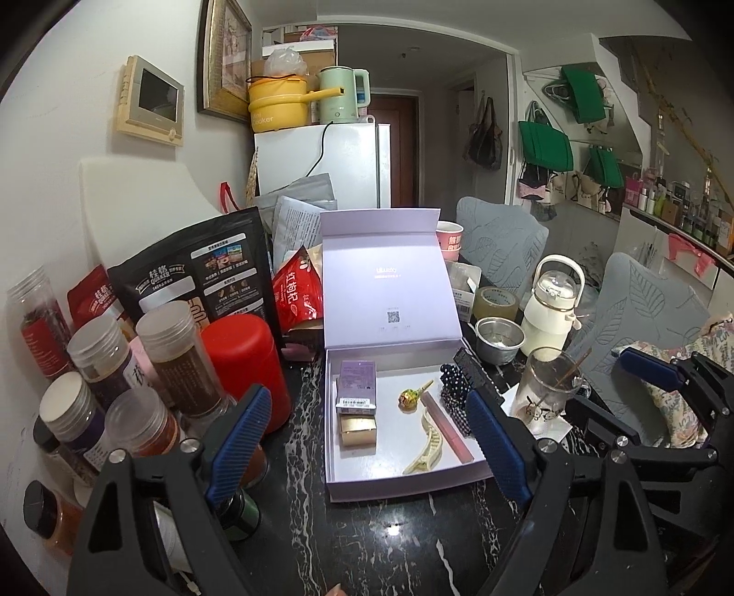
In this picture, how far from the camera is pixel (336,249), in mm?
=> 503 mm
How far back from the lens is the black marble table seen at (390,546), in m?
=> 0.22 m
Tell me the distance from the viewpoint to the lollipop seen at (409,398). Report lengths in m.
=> 0.38 m
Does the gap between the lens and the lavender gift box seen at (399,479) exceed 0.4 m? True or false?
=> False
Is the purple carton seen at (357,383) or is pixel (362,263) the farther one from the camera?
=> Pixel (362,263)
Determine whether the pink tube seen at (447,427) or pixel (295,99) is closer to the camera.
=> The pink tube seen at (447,427)
